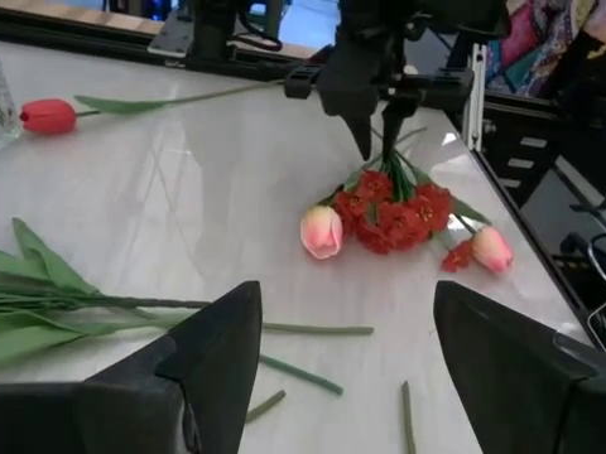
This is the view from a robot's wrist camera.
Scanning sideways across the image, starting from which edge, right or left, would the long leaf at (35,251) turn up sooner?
Left.
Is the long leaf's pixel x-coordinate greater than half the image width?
No.
